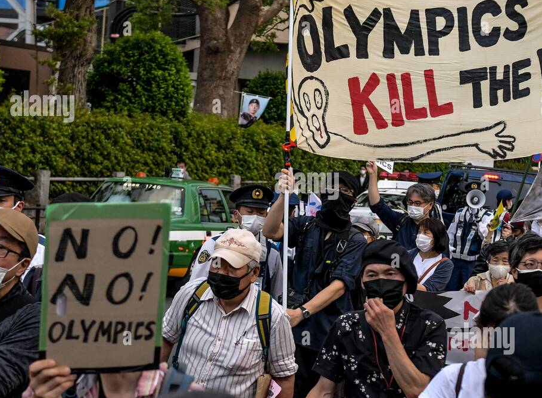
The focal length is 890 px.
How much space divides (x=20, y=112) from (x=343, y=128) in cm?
1204

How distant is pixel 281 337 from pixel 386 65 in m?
3.22

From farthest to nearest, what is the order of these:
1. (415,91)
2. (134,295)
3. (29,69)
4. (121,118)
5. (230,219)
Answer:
(29,69) → (121,118) → (230,219) → (415,91) → (134,295)

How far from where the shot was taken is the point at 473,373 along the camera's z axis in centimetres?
328

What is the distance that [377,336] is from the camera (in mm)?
4100

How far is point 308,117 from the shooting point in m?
6.95

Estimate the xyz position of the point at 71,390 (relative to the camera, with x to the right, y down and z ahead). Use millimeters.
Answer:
(-716, 690, 3211)

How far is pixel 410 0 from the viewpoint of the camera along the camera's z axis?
7.20m

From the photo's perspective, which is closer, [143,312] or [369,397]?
[143,312]

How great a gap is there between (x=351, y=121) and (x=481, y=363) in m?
3.90

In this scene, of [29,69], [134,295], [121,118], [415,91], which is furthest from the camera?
[29,69]

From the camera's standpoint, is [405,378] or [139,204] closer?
[139,204]

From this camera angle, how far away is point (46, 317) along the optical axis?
2823 millimetres

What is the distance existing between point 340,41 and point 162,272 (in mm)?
4537

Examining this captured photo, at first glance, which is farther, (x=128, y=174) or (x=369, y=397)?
(x=128, y=174)

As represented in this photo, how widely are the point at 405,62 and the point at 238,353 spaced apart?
136 inches

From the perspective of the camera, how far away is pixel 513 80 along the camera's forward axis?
275 inches

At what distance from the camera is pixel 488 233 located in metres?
10.3

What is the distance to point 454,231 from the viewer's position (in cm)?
1026

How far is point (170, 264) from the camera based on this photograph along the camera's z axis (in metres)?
14.4

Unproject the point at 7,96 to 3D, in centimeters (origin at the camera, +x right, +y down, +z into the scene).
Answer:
(-657, -257, 2245)

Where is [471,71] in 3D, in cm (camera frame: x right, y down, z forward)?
(160, -102, 704)

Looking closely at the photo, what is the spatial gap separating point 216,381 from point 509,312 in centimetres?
150
